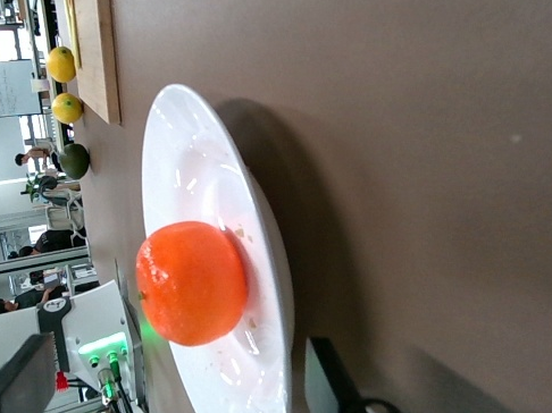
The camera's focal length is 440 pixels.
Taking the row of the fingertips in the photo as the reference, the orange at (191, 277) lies above it.
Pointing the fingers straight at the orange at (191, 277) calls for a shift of 0.0 centimetres right and 0.4 centimetres up.
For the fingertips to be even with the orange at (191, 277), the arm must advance 7.0 centimetres.
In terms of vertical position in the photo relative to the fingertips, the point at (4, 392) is further down.
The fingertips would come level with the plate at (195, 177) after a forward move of 13.4 centimetres.
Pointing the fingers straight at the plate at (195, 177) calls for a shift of 0.1 centimetres right and 5.1 centimetres up.
